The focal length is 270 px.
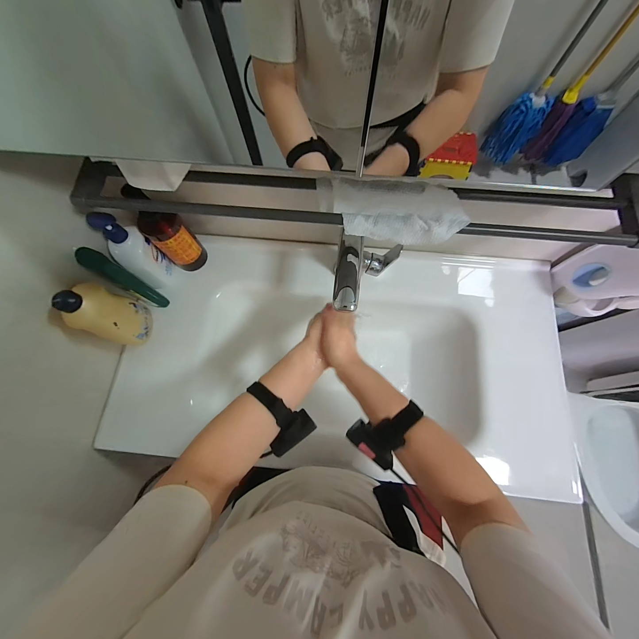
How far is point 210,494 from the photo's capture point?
28.1cm

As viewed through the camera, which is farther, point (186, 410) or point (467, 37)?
point (186, 410)

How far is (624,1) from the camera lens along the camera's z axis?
3.467 ft

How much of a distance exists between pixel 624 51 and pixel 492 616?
214.5 centimetres

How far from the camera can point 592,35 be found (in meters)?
1.154

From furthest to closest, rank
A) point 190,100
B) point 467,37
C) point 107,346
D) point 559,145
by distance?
1. point 559,145
2. point 190,100
3. point 107,346
4. point 467,37

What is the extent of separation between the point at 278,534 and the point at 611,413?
1.466 m

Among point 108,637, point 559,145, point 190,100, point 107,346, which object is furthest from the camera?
point 559,145

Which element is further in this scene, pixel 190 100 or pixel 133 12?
pixel 190 100

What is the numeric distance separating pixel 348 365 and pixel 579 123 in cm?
211.7

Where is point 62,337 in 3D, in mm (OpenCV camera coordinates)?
(-454, 32, 474)

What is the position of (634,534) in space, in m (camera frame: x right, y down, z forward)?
(1.003, 0.685, 0.855)

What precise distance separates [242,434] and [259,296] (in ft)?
1.236

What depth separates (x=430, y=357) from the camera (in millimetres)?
649

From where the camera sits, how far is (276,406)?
35.0 centimetres

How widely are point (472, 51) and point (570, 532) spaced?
5.758 ft

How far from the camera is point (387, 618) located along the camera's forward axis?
0.190 metres

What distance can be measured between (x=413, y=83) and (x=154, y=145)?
2.150ft

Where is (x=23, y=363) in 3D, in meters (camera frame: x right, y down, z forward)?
(-0.481, 0.071, 0.437)

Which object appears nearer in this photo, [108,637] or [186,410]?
[108,637]

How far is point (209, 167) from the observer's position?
317 mm

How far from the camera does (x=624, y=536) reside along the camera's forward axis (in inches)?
34.00

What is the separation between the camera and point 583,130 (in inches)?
59.29
